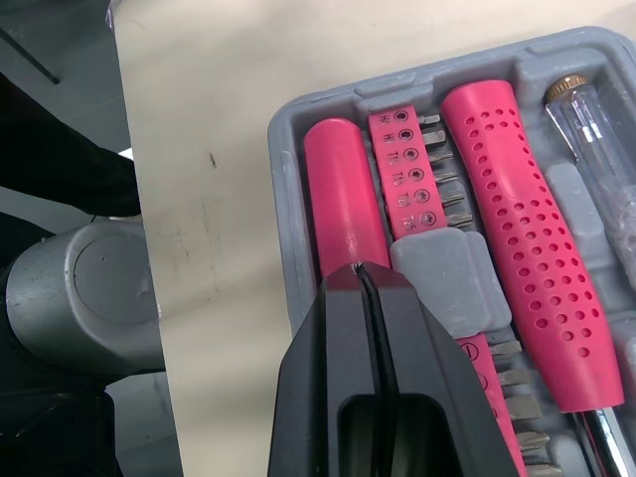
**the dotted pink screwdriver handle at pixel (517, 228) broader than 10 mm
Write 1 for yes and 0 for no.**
1

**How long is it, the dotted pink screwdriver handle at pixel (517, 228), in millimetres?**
About 100 mm

